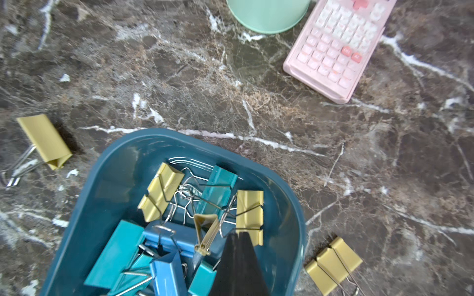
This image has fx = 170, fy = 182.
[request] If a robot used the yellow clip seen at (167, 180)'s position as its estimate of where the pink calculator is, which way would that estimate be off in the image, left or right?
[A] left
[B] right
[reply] [A]
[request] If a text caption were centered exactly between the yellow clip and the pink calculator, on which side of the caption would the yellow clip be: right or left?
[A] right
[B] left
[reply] [B]
